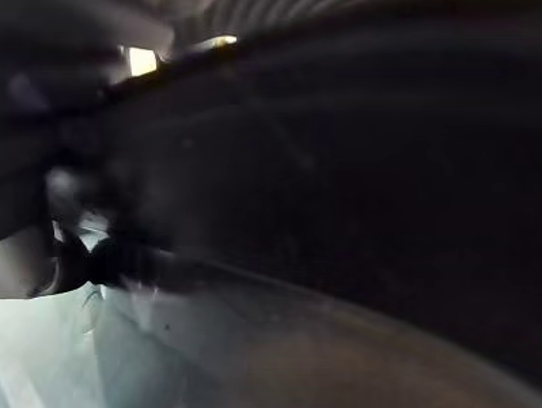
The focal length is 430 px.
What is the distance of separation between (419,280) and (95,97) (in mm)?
62

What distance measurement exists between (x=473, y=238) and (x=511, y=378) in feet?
0.103

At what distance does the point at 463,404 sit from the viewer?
85 millimetres

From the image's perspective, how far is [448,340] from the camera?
8.2cm

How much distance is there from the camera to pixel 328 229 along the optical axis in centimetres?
7.5

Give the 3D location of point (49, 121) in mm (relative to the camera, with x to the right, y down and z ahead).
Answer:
(-34, -13, 65)

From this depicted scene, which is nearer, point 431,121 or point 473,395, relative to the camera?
point 431,121

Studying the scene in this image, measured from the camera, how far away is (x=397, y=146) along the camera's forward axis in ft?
0.210

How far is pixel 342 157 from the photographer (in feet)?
0.220

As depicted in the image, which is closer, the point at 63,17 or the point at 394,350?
the point at 63,17

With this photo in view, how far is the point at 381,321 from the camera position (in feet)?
0.299

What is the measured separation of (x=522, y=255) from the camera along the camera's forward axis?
71mm

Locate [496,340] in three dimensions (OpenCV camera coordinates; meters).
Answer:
(0.039, 0.024, 0.078)

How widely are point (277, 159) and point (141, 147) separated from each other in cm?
2.4

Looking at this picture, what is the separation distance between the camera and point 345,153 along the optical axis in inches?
2.61

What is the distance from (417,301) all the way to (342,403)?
0.033 meters

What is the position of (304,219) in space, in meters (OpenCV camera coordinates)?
(0.006, 0.003, 0.075)

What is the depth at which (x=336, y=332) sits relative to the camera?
0.094 metres
